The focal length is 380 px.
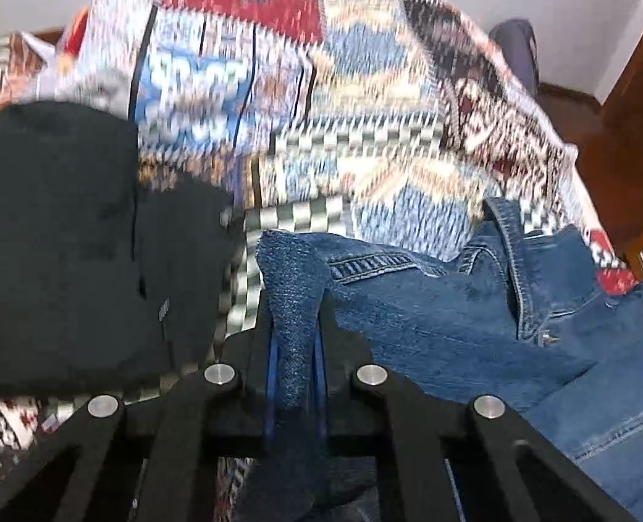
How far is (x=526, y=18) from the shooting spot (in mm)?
1219

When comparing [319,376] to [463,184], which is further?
[463,184]

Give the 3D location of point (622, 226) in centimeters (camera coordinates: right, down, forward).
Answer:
(126.8, -8.3, 121.8)

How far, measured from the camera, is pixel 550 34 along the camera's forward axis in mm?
1291

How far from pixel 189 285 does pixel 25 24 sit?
1513 mm

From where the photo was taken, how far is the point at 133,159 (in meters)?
0.278

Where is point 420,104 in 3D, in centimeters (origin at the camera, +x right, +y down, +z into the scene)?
(12.5, -19.0, 43.0)

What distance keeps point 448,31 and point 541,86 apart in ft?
4.957

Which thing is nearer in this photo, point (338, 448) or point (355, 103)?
point (338, 448)

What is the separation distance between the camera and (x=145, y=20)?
0.346m

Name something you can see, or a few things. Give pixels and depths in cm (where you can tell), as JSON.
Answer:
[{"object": "patchwork bedspread", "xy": [357, 98], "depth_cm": 43.7}, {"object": "blue denim jacket", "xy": [511, 320]}, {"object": "black garment", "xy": [48, 252], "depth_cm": 20.0}]

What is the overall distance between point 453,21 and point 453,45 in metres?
0.104

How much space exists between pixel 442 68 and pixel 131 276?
1.506ft

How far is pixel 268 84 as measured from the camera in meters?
0.412

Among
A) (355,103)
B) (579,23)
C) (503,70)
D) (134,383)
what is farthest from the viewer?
(579,23)

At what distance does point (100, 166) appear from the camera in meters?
0.247

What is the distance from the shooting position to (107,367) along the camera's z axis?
0.594 feet

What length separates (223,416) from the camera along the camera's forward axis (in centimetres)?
7.2
